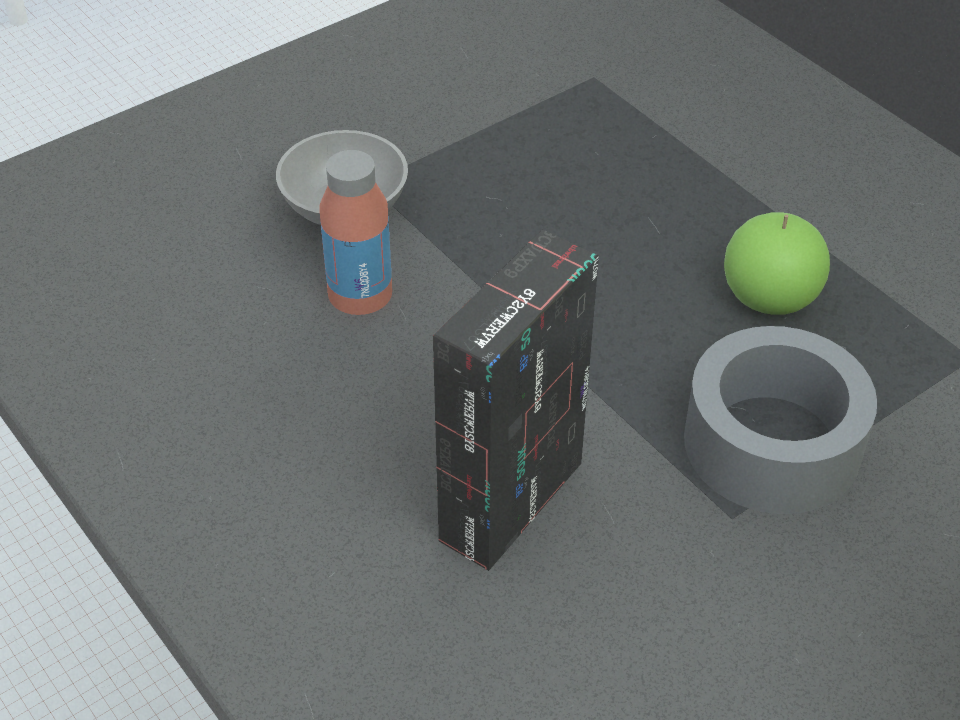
Can you tell how far the box at (512, 396) is from the camera?
A) 0.440 m
B) 0.256 m
C) 0.757 m
C
I'm trying to figure out how much farther back the spot at pixel (71, 72) is than the spot at pixel (741, 575). Any idea?
A) 1.344 m
B) 2.756 m
C) 0.655 m
A
what is distance of the bottle at (355, 235) to the camera
A) 0.559 m
B) 1.553 m
C) 0.336 m
D) 0.932 m
D
Under 1.8 m from the camera, the spot at pixel (534, 488)?
A) Yes
B) No
A
Which is closer to where the photo was taken from, the spot at pixel (572, 121) or the spot at pixel (271, 631)?
A) the spot at pixel (572, 121)
B) the spot at pixel (271, 631)
B
